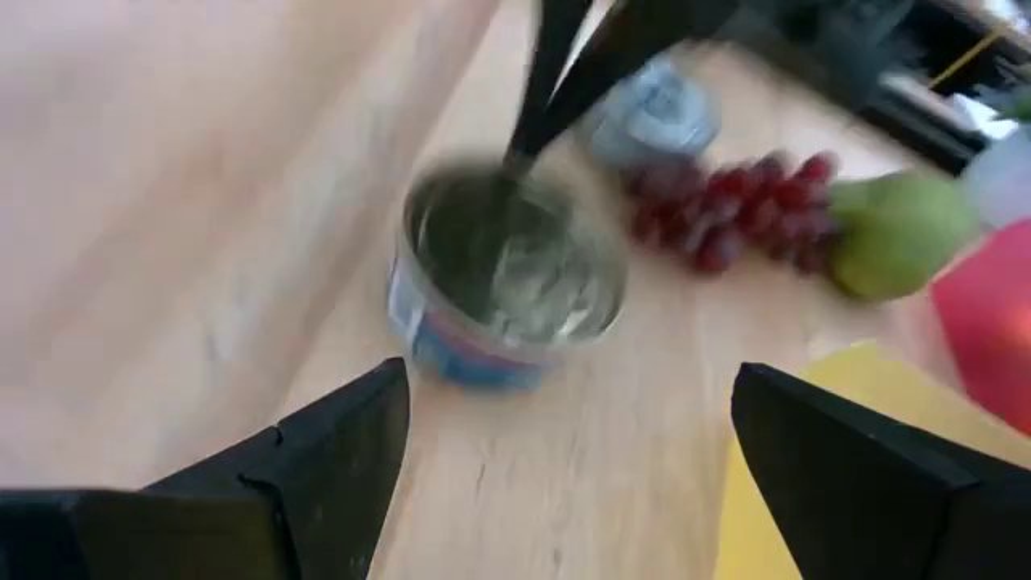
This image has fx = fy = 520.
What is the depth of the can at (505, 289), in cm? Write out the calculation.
Actual size ≈ 7.8 cm
Edge pixels: (486, 386), (528, 177)
Size in the image = √((528 − 486)² + (386 − 177)²) = 213 px
Depth = focal length × actual size ÷ size in the image = 520 × 7.8 ÷ 213 = 19.0 cm
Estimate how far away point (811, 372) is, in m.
0.200
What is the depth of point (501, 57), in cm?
31.3
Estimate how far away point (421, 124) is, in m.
0.256
